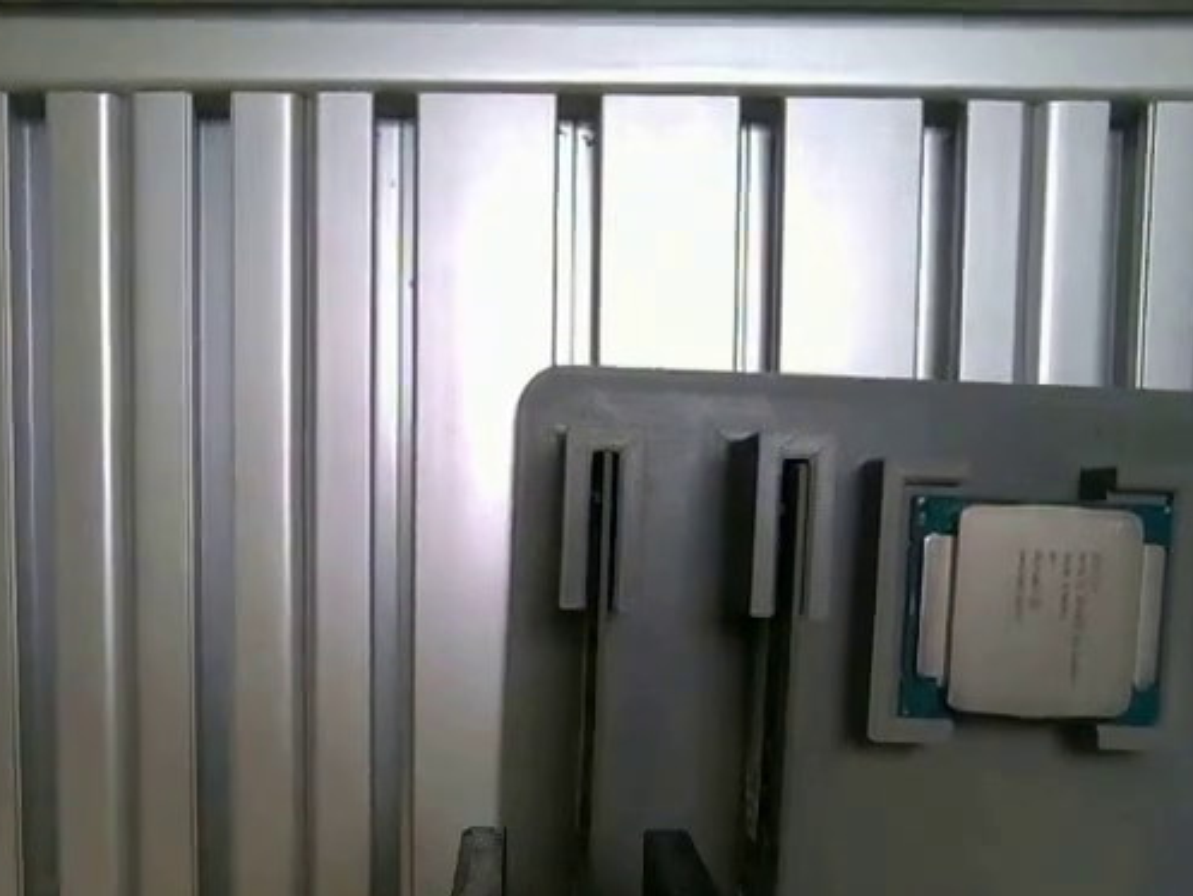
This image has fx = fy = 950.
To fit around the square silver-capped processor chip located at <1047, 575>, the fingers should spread 3.7 centimetres.
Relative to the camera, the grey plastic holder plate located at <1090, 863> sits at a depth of 20.3 centimetres.
